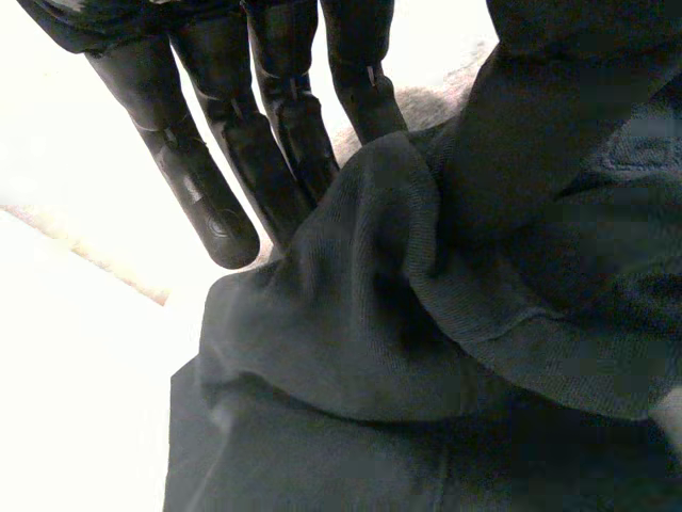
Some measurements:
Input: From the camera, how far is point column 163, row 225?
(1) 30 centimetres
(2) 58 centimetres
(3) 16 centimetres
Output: 2
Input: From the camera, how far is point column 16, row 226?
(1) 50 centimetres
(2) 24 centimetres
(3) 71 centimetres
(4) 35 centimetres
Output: 1
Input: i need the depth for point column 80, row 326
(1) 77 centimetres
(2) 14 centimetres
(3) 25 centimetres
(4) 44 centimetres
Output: 4
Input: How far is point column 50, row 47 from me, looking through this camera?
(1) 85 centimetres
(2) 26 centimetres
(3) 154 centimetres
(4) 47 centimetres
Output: 4
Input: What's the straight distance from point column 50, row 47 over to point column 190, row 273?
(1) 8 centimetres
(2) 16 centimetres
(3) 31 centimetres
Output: 3
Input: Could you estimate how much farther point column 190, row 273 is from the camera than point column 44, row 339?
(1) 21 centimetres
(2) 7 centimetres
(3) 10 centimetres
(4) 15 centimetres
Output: 1
